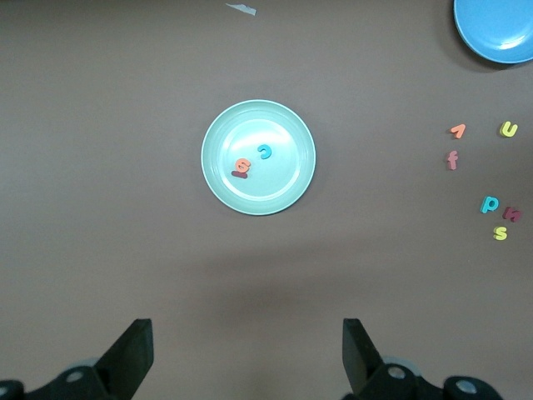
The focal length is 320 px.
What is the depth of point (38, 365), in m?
0.62
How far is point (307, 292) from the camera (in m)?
0.60
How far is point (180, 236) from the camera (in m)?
0.59
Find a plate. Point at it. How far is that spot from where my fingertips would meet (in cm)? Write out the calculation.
Where the fingertips would meet: at (248, 325), depth ≈ 16.4 cm
Plate: at (258, 147), depth ≈ 57.3 cm
Forward = object depth - fingertip depth = 57.3 - 16.4 = 40.9 cm
Right of the fingertips ≈ -0.8 cm
Down from the fingertips ≈ -16.1 cm
Distance = √(forward² + right² + down²) = √(40.9² + (-0.8)² + (-16.1)²) = 44.0 cm
